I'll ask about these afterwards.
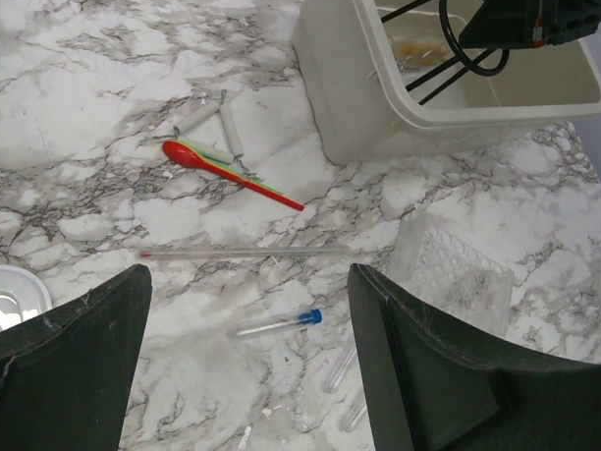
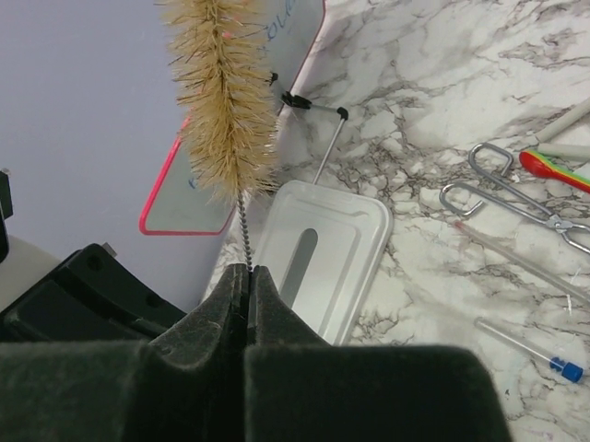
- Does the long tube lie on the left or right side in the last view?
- Right
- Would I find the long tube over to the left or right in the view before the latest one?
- Left
